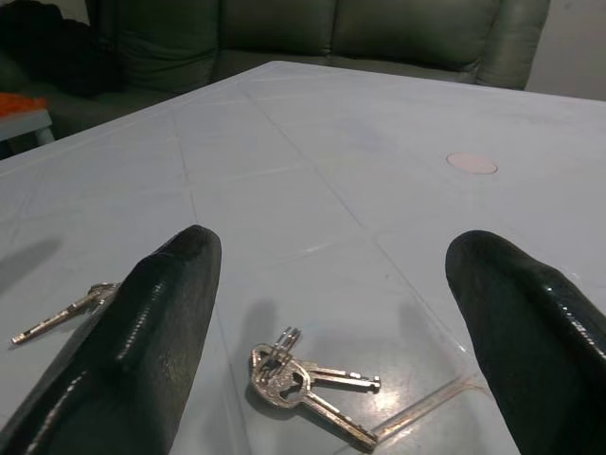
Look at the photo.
depth at point (109, 263): 21.7 centimetres
point (338, 211) z distance from camera: 28.5 centimetres
point (467, 424)-to-point (459, 135) depth gap: 31.1 centimetres
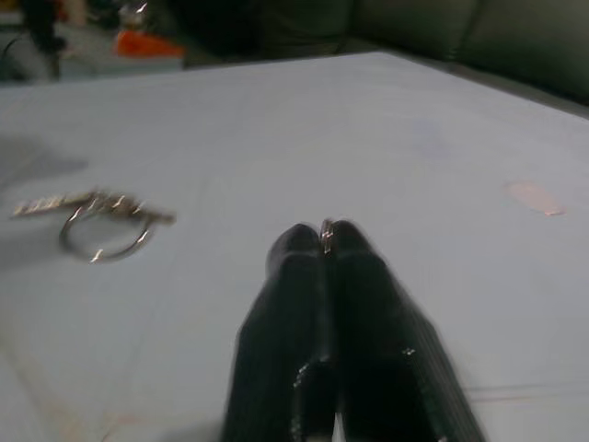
depth at point (29, 338): 13.7 centimetres
point (146, 261) z distance from camera: 17.7 centimetres
point (123, 348)-to-point (496, 250) depth gap: 10.5 centimetres
